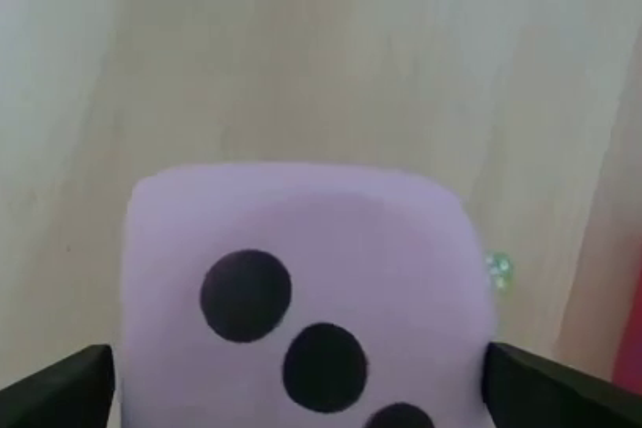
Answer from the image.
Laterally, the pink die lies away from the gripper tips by 0.2 cm to the left.
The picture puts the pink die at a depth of 10.9 cm.
